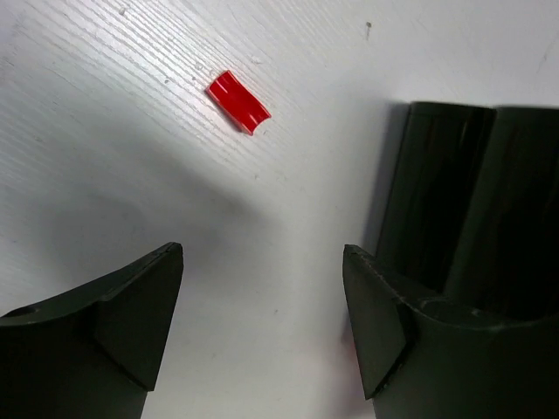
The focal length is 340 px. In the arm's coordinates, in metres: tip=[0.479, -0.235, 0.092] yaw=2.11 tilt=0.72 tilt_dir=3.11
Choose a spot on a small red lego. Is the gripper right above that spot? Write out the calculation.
Small red lego: pixel (238, 102)
Spot straight below the gripper: (214, 209)
Offset right in the image ≈ 0.013 m
Offset up in the image ≈ 0.062 m
Image right, in the arm's axes = (cos(yaw), sin(yaw)) = (cos(2.11), sin(2.11)) = (-0.513, 0.858)
Image up, in the arm's axes = (-sin(yaw), cos(yaw)) = (-0.858, -0.513)
Move = offset right × image right + offset up × image up = 0.013 × (-0.513, 0.858) + 0.062 × (-0.858, -0.513) = (-0.060, -0.021) m
Target = tip + move = (0.479, -0.235) + (-0.060, -0.021) = (0.419, -0.256) m
Distance to move = √((-0.060)² + (-0.021)²) = 0.064 m
Lined up (within 0.02 m)? 0.064 ≥ 0.02, so no
